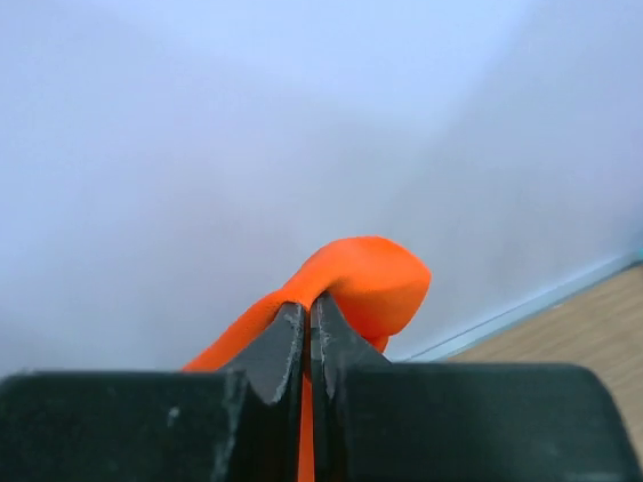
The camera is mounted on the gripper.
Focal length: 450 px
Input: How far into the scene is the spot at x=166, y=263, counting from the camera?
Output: 49.7 centimeters
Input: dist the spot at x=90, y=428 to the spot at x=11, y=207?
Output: 45.3 centimeters
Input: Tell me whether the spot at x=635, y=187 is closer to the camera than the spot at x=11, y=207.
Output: no
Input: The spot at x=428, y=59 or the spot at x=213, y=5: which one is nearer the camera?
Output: the spot at x=213, y=5
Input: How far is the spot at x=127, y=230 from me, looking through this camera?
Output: 45.7 centimeters
